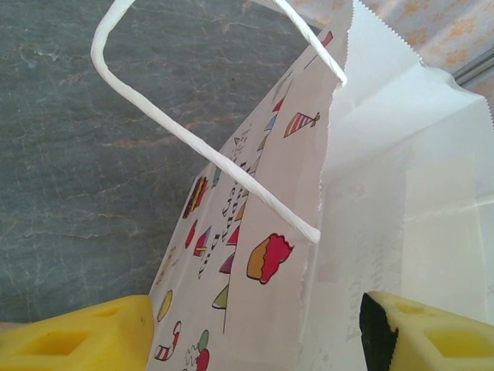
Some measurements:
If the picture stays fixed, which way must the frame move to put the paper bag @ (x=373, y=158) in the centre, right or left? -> right
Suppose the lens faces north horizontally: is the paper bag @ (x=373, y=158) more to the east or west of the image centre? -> east
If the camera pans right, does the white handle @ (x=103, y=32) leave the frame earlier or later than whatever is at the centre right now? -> earlier
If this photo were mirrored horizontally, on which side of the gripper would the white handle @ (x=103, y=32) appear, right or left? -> right
